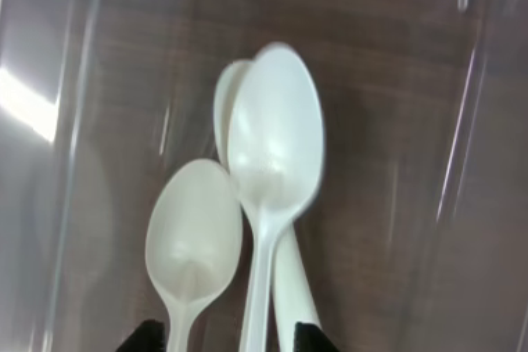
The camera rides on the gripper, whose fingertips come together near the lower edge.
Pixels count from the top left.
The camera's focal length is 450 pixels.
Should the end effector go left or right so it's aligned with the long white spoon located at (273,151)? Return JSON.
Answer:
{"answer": "right"}
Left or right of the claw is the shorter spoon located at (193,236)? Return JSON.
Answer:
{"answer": "left"}
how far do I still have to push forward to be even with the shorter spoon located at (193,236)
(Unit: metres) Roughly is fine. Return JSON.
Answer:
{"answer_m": 0.08}
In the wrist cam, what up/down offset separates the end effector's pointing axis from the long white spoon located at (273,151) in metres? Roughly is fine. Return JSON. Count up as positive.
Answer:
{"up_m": 0.01}
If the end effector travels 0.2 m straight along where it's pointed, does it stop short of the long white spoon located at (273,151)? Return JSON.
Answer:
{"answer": false}
